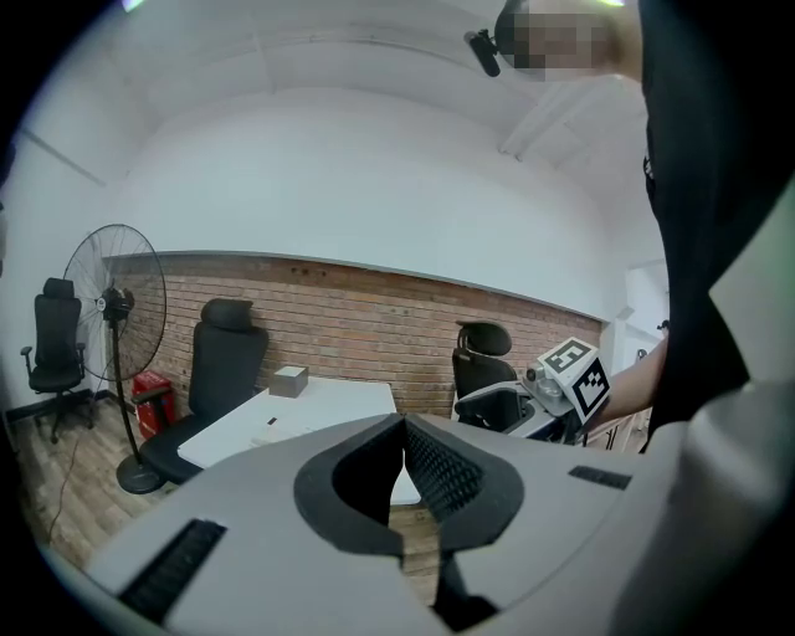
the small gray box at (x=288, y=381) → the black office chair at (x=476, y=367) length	32.9in
